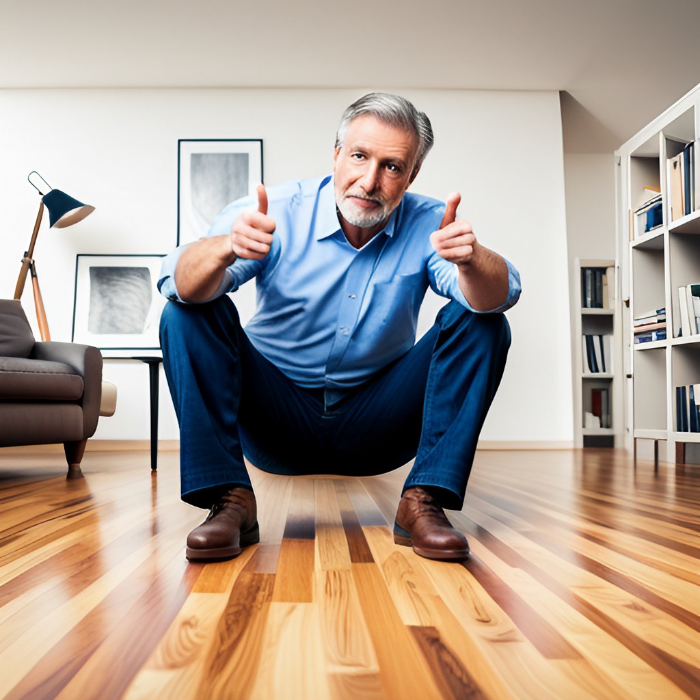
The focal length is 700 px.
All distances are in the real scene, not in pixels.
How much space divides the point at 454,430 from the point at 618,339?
5243 millimetres

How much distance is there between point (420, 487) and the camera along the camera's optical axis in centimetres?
133

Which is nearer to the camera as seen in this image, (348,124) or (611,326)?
(348,124)

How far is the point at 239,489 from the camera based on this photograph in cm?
128

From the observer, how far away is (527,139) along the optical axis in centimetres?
555

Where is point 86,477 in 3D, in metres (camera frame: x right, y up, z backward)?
(-1.10, -0.53, -2.94)

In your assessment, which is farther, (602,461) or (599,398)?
(599,398)

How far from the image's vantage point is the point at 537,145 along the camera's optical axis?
18.2 ft

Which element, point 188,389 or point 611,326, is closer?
point 188,389

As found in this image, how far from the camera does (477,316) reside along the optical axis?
133 cm

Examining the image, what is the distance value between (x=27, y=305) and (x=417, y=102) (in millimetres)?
3403

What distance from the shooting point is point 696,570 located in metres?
1.13

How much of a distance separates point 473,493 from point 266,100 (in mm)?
4113

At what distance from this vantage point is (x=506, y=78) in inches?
212

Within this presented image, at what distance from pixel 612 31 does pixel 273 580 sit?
4.83m

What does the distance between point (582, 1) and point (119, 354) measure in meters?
3.98

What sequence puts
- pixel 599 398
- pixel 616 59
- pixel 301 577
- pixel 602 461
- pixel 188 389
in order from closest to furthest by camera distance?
pixel 301 577 < pixel 188 389 < pixel 602 461 < pixel 616 59 < pixel 599 398

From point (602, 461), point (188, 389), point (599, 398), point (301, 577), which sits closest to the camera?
point (301, 577)

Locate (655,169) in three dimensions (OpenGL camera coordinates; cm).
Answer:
(206, 121, -472)

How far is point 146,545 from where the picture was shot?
4.37 ft

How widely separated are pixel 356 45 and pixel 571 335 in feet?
9.42

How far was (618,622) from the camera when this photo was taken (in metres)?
0.83

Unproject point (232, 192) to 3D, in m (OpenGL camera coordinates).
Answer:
(-0.91, 1.22, -5.42)
